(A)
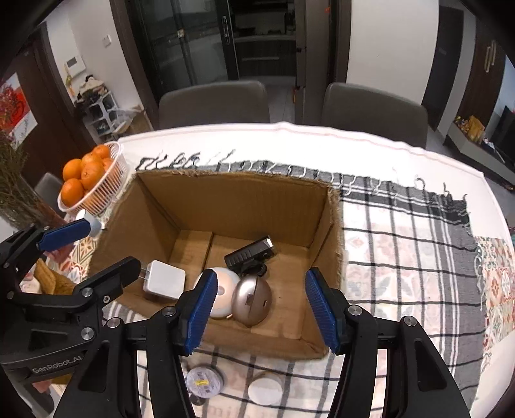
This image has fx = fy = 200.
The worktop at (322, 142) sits 17.4 in from the camera.
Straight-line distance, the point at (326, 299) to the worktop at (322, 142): 17.5 in.
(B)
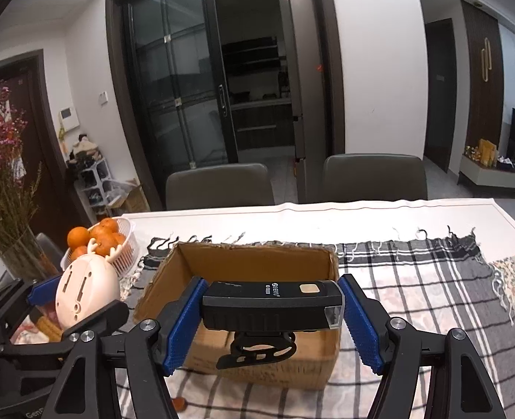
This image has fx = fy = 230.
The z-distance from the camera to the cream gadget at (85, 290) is 4.4 in.
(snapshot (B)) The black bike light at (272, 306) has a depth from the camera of 3.6 in.
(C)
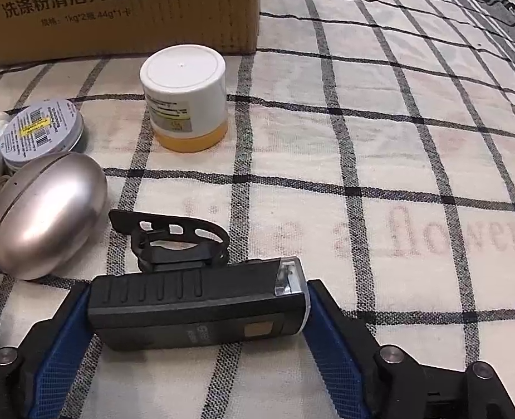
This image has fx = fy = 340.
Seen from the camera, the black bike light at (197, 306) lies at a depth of 3.8 in.
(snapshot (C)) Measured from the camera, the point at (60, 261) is 4.7 in away.
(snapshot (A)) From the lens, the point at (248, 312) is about 8.7 in away.
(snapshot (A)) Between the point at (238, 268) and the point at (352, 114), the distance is 20.5 in.
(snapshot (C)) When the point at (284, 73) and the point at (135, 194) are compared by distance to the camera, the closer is the point at (135, 194).
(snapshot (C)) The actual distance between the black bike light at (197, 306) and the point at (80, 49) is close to 8.0 in.
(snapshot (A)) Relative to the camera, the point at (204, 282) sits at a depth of 4.0 in.
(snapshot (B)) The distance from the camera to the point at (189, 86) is 52.9 in.
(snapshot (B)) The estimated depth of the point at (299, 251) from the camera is 11.0 in.
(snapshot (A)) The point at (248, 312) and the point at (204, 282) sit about 5.6 in from each other.
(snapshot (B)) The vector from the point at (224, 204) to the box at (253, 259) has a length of 17.1 in.
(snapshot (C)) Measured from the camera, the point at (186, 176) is 6.2 in away.
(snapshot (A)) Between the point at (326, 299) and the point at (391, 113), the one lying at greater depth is the point at (391, 113).
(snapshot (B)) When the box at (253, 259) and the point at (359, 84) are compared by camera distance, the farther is the point at (359, 84).
